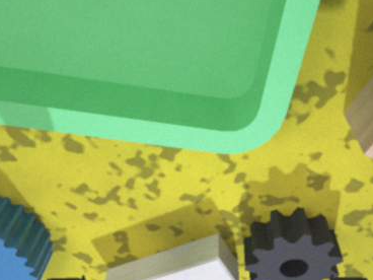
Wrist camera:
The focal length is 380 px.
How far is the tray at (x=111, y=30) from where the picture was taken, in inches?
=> 4.8
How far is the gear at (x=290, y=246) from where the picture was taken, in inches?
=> 5.9
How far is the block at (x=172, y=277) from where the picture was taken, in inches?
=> 6.5
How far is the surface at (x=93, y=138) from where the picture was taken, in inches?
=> 5.8
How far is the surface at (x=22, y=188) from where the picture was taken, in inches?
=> 6.5
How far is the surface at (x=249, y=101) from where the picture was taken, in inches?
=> 4.8
